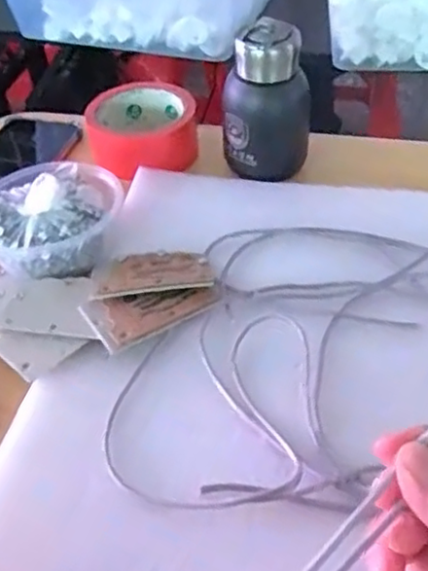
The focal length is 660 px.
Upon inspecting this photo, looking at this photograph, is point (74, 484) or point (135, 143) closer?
point (74, 484)

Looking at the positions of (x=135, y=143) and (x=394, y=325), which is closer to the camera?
(x=394, y=325)

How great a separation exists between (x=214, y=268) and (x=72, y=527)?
0.199 metres

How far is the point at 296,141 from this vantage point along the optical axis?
21.71 inches

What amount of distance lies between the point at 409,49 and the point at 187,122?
0.776 feet

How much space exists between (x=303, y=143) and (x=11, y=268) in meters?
0.262

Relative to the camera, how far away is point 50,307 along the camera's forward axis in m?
0.457

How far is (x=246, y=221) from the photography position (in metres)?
0.535

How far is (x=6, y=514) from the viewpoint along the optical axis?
1.185 feet

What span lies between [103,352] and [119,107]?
28.5 centimetres

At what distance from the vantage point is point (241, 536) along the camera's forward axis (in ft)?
1.147

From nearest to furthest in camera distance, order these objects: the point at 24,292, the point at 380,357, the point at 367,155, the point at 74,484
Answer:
the point at 74,484 → the point at 380,357 → the point at 24,292 → the point at 367,155

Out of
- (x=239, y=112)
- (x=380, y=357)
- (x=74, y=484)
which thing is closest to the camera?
(x=74, y=484)

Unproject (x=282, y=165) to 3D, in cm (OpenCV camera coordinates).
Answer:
(5.9, -10.3, 55.8)

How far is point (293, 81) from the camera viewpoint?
0.524 metres

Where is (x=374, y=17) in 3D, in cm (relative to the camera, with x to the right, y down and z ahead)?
(15.2, -25.2, 60.0)

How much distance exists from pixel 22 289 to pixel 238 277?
0.153 meters

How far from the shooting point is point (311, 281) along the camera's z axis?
1.535 ft

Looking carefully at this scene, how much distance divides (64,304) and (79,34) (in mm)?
385

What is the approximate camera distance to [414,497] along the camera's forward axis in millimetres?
243

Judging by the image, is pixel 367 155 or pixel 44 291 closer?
pixel 44 291

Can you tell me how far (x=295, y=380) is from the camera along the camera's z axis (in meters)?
0.413

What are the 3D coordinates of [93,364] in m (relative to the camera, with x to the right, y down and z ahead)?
(-0.076, 0.050, 0.429)
